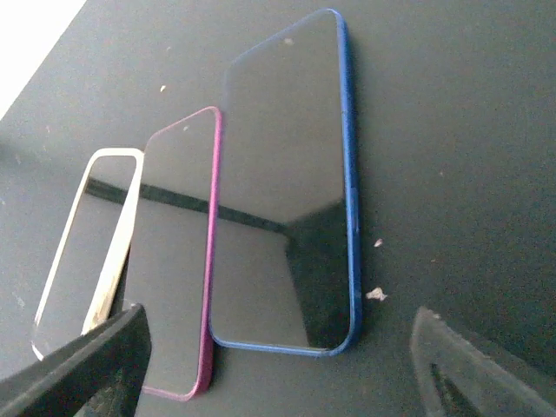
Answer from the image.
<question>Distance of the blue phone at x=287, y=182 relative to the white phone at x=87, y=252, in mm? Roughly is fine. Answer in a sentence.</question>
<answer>The real-world distance between the white phone at x=87, y=252 and the blue phone at x=287, y=182 is approximately 164 mm.</answer>
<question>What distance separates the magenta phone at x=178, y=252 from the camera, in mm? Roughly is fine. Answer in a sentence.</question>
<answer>The camera depth at the magenta phone at x=178, y=252 is 175 mm.</answer>
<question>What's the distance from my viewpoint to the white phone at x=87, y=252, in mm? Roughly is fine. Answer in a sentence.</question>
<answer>The camera depth at the white phone at x=87, y=252 is 229 mm.</answer>
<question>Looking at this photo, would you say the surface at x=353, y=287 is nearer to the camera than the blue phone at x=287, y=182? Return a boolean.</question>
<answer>True</answer>
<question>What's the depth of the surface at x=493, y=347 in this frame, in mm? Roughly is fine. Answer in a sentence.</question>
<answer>The surface at x=493, y=347 lies at roughly 72 mm from the camera.</answer>
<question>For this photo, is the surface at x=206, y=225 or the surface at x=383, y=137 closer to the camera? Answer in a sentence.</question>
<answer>The surface at x=206, y=225 and the surface at x=383, y=137 differ in depth, and the closer of them is the surface at x=383, y=137.</answer>
